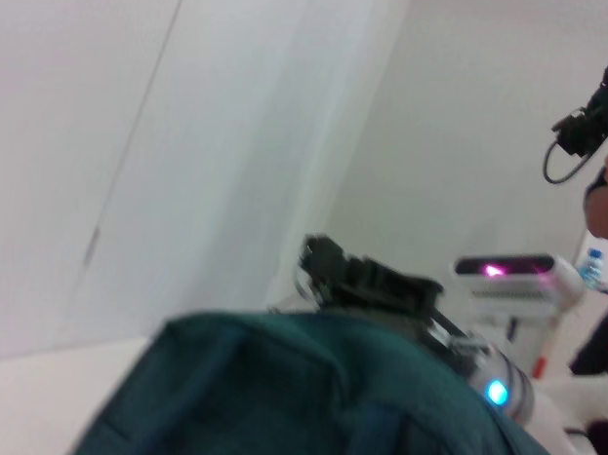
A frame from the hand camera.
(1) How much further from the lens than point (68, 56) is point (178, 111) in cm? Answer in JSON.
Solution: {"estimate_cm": 19.1}
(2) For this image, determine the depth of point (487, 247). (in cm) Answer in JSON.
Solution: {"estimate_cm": 147.9}
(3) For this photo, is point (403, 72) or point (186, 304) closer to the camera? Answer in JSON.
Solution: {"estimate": "point (186, 304)"}
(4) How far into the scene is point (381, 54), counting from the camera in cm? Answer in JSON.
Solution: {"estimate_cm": 141.2}
